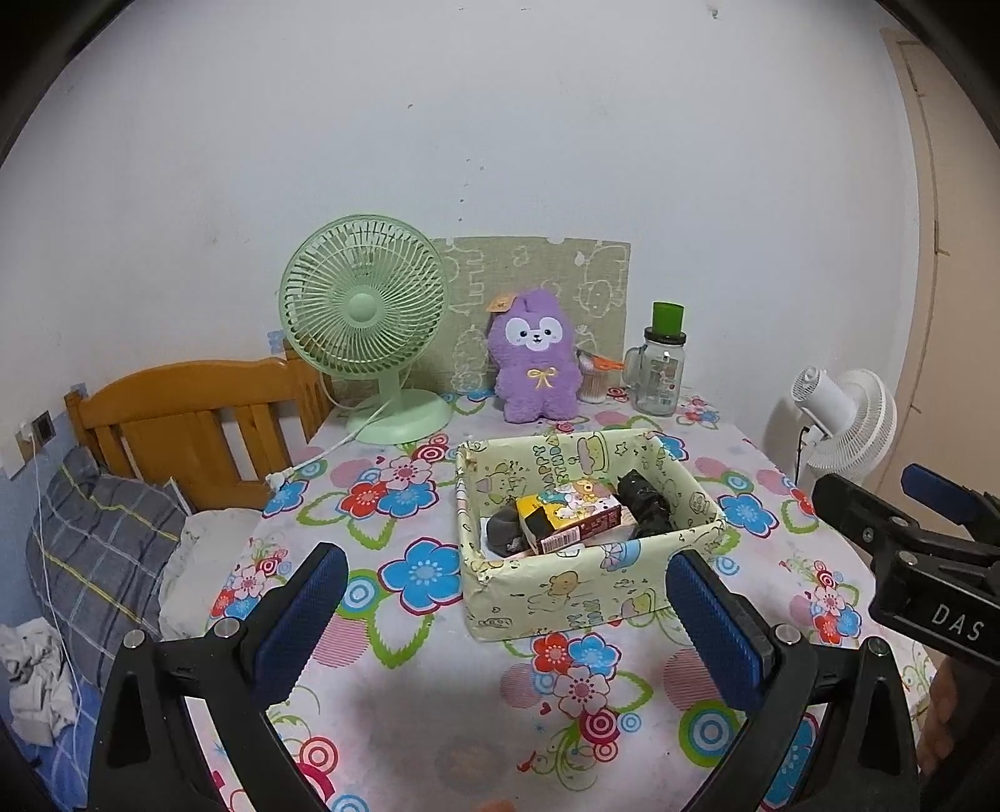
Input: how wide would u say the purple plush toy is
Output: Roughly 128 millimetres.
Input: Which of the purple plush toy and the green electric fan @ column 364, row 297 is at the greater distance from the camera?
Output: The purple plush toy is deeper.
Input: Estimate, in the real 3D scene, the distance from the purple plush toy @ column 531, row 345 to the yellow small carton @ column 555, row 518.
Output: Estimated: 356 millimetres.
